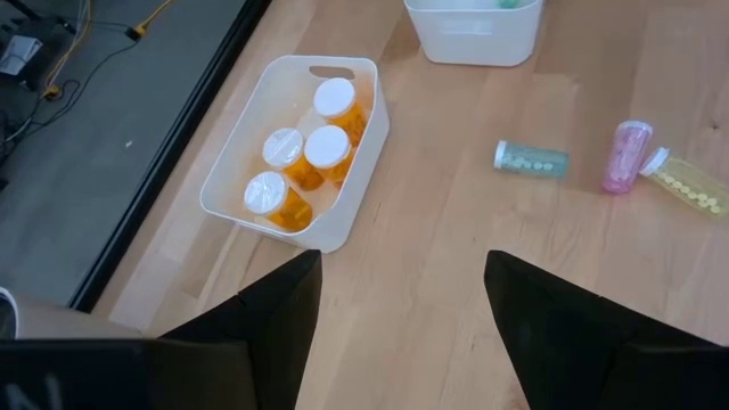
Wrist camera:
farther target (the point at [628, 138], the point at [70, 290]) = point at [70, 290]
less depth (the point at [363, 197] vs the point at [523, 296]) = point at [523, 296]
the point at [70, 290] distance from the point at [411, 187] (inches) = 78
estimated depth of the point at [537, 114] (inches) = 15
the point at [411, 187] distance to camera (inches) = 16
